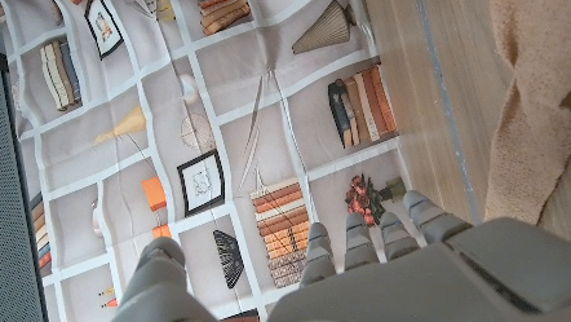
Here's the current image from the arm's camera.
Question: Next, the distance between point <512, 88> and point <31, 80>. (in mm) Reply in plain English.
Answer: Going straight from point <512, 88> to point <31, 80> covers 975 mm.

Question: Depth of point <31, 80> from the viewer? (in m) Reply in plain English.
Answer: Relative to the camera, point <31, 80> sits at a depth of 0.781 m.

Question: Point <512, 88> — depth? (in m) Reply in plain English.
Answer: From where the picture was taken, point <512, 88> is about 0.151 m away.

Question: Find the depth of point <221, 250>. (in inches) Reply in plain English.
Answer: From where the picture was taken, point <221, 250> is about 23.4 in away.

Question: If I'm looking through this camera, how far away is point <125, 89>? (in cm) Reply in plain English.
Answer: Point <125, 89> is at a depth of 70.1 cm.

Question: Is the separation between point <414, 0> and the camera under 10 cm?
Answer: No

